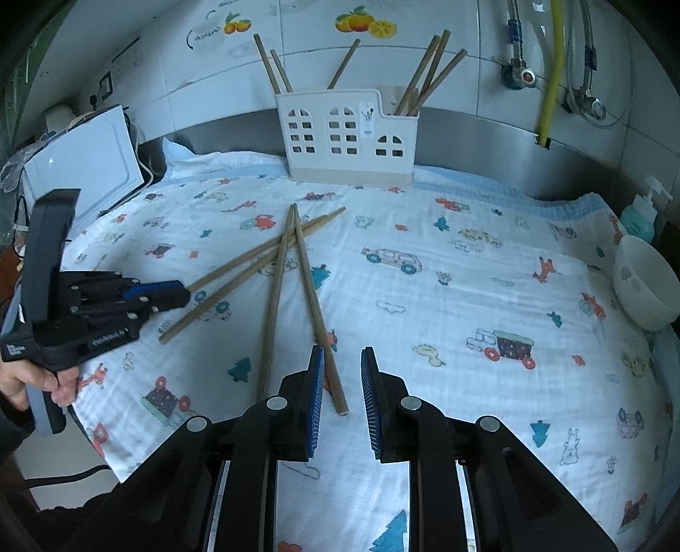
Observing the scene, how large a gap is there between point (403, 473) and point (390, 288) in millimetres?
138

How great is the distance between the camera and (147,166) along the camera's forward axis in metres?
0.529

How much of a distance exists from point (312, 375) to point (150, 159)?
783mm

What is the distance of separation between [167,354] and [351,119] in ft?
1.072

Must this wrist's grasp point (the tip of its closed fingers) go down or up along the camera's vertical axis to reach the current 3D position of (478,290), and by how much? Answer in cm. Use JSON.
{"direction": "up", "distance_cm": 3.5}

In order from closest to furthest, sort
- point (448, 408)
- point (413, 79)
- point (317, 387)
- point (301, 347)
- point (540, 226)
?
point (317, 387), point (448, 408), point (301, 347), point (413, 79), point (540, 226)

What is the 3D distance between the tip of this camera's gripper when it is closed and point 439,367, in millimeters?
70

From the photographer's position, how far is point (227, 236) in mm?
279

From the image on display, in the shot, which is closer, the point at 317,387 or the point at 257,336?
the point at 317,387

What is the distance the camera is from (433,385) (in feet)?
0.482

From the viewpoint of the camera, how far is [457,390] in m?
0.142

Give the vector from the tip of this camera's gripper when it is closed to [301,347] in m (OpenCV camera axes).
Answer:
(-0.027, 0.003, 0.044)

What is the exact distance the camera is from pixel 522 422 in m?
0.118

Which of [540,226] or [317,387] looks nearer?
[317,387]

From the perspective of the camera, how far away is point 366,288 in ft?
0.684

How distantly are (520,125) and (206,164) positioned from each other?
605 millimetres

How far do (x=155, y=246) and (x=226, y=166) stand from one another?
247mm

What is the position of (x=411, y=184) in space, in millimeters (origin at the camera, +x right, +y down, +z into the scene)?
(103, -150, 345)

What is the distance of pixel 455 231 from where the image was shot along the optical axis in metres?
0.262

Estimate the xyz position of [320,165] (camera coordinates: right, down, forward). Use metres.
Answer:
(-0.028, -0.178, 0.349)

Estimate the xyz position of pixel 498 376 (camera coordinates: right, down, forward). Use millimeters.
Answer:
(106, 59, 144)

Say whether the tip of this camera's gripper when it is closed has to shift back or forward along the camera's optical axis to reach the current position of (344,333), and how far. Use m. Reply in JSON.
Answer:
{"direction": "forward", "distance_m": 0.051}

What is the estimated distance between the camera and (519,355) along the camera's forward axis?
15.2 centimetres

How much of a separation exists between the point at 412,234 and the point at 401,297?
0.294ft

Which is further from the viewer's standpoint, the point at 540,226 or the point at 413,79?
the point at 540,226

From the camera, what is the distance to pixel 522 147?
0.975 ft

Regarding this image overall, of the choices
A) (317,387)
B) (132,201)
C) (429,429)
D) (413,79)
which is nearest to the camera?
(429,429)
